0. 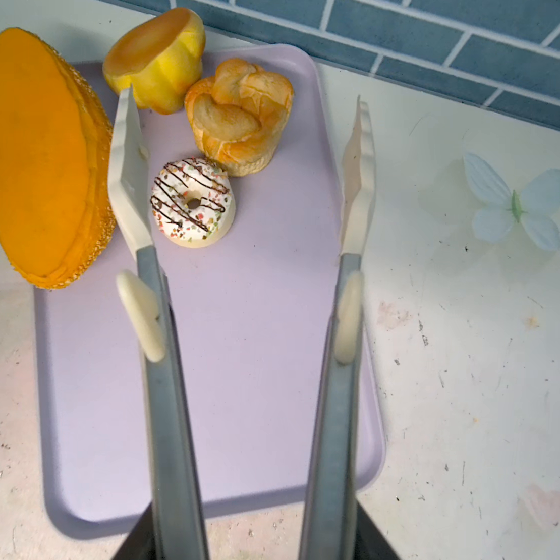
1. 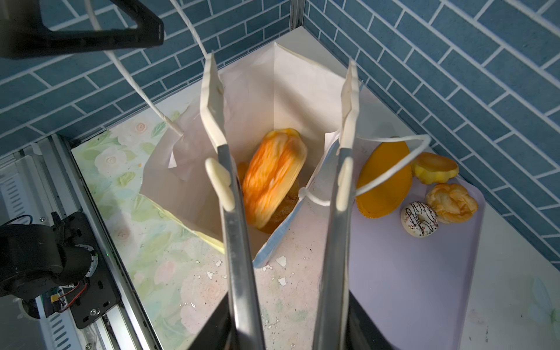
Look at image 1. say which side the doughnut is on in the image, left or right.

Right

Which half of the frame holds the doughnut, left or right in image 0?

Left

